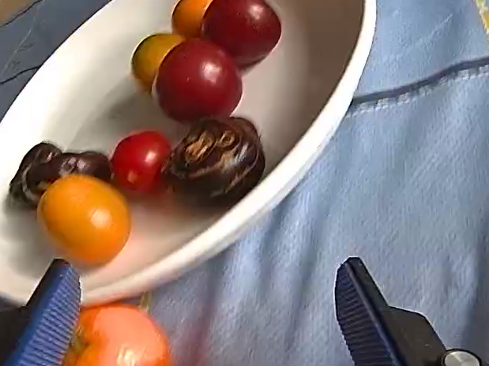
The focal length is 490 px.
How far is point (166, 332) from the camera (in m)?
0.182
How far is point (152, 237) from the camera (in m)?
0.207
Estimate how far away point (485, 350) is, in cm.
11.4
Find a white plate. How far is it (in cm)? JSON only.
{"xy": [80, 102], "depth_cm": 32.9}
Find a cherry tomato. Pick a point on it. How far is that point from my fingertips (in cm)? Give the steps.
Where the fingertips would meet: at (214, 277), depth: about 12.9 cm
Cherry tomato: at (137, 158), depth: about 20.7 cm
Forward = object depth - fingertip depth = 20.7 - 12.9 = 7.8 cm
Right of the fingertips: about -3.2 cm
Down from the fingertips: about -3.0 cm
Straight-line distance = sqrt(forward^2 + right^2 + down^2) = sqrt(7.8^2 + (-3.2)^2 + (-3.0)^2) = 8.9 cm
